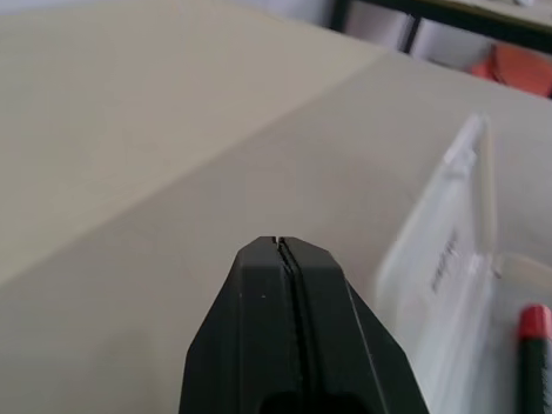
Operator: distance from the surface at <338, 336> to the surface at <263, 345>? In m, please.
Robot: 0.011 m
Operator: Can you tell how far the surface at <524, 299> is from the camera?
[A] 0.262 m [B] 0.529 m [C] 0.130 m [D] 1.067 m
Robot: [A]
Operator: Which is nearer to us in this shot, the surface at <263, 345> or the surface at <486, 12>?
[A] the surface at <263, 345> [B] the surface at <486, 12>
Robot: [A]
Operator: how far between the surface at <479, 251> and the surface at <113, 221>
[A] 0.350 m [B] 0.606 m [C] 0.117 m [D] 0.203 m
Robot: [D]
Operator: The surface at <113, 221> closer than the surface at <338, 336>?
[A] Yes [B] No
Robot: [B]
Operator: What depth would a depth sensor at the camera report for the surface at <520, 352>?
[A] 0.220 m [B] 0.356 m [C] 0.136 m
Robot: [A]
